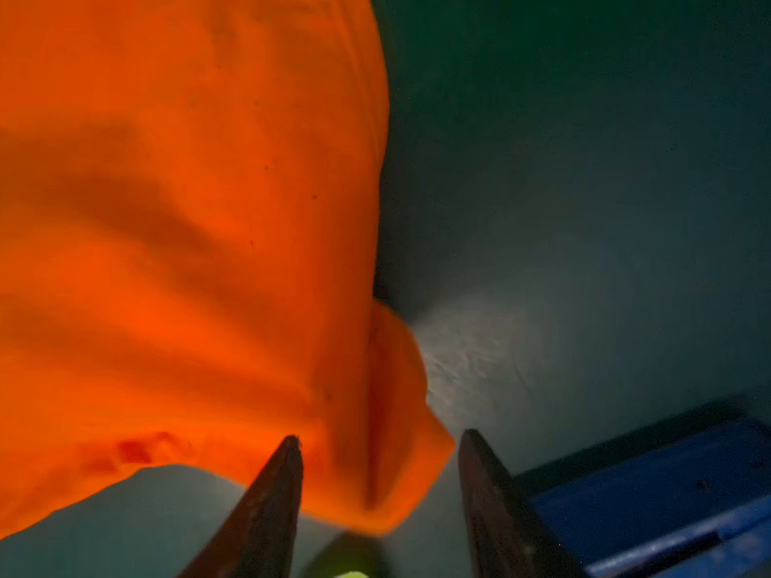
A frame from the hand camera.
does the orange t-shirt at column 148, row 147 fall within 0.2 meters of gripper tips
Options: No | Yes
Yes

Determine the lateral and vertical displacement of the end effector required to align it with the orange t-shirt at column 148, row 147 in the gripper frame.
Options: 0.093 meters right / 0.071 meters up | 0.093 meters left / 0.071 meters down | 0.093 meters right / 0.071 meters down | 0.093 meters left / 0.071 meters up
0.093 meters left / 0.071 meters up

